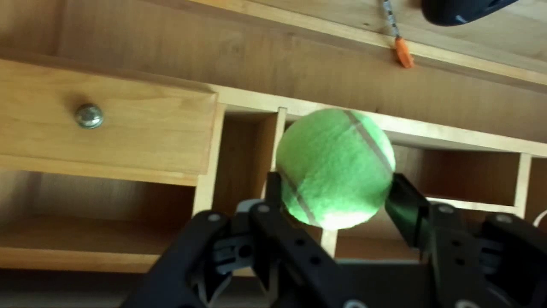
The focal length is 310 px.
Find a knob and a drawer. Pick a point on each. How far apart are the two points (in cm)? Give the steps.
Knob: pixel (89, 116), depth ≈ 26.7 cm
Drawer: pixel (145, 123), depth ≈ 29.7 cm
Gap across the image ≈ 3.5 cm
Depth gap = 29.7 - 26.7 = 3.0 cm
Distance = √(gap across the image² + depth gap²) = √(3.5² + 3.0²) = 4.6 cm
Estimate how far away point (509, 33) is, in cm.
41.4
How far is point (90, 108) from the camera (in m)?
0.270
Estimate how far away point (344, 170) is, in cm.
14.5
